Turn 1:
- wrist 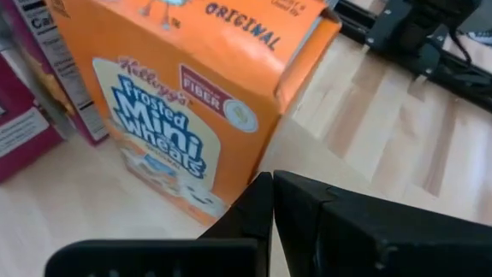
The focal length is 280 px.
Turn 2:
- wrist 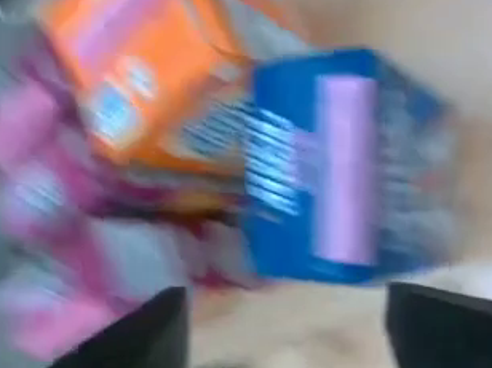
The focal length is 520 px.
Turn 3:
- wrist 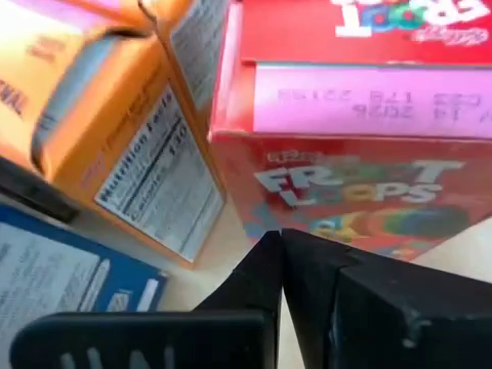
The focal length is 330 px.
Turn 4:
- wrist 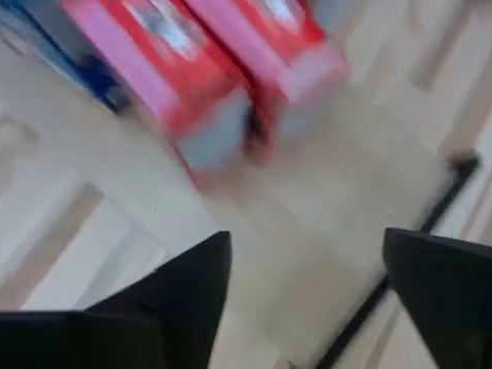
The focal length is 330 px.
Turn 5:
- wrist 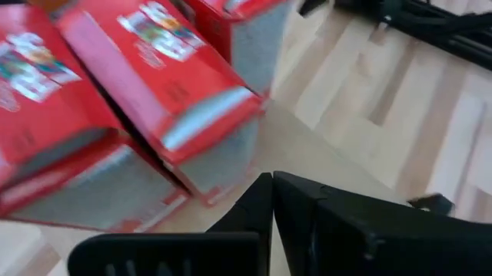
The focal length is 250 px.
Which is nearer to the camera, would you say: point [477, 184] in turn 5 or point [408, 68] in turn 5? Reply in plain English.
Of point [477, 184] in turn 5 and point [408, 68] in turn 5, nearest the camera position is point [477, 184] in turn 5.

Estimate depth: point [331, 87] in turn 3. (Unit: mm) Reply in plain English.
The estimated depth of point [331, 87] in turn 3 from the camera is 68 millimeters.

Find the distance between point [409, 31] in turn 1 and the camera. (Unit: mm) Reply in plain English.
The estimated depth of point [409, 31] in turn 1 from the camera is 466 millimeters.

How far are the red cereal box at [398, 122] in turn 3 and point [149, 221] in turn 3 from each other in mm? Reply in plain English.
The red cereal box at [398, 122] in turn 3 and point [149, 221] in turn 3 are 80 millimeters apart.

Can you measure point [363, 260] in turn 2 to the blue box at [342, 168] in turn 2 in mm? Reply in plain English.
From point [363, 260] in turn 2 to the blue box at [342, 168] in turn 2 it is 30 millimeters.

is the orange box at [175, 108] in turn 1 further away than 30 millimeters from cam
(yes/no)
yes

